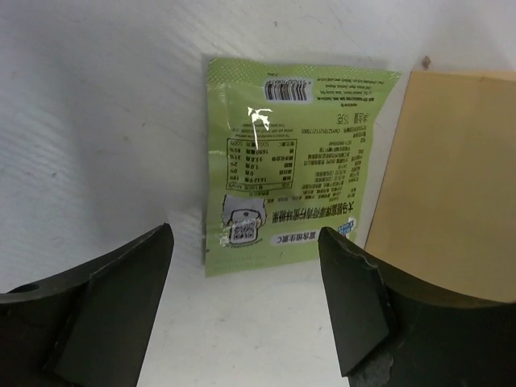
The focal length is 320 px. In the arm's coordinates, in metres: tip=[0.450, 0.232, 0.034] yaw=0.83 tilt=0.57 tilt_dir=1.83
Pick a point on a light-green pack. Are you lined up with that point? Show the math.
Light-green pack: at (291, 126)
Spot straight below the gripper: (239, 224)
Error right in the image ≈ 0.023 m
Error up in the image ≈ 0.048 m
Image right, in the arm's axes = (cos(yaw), sin(yaw)) = (cos(0.83), sin(0.83)) = (0.675, 0.738)
Image up, in the arm's axes = (-sin(yaw), cos(yaw)) = (-0.738, 0.675)
Move = error right × image right + error up × image up = 0.023 × (0.675, 0.738) + 0.048 × (-0.738, 0.675) = (-0.020, 0.049) m
Goal = tip + move = (0.450, 0.232) + (-0.020, 0.049) = (0.430, 0.281) m
Distance to move = √((-0.020)² + 0.049²) = 0.053 m
Lined up (within 0.02 m)? 0.053 ≥ 0.02, so no
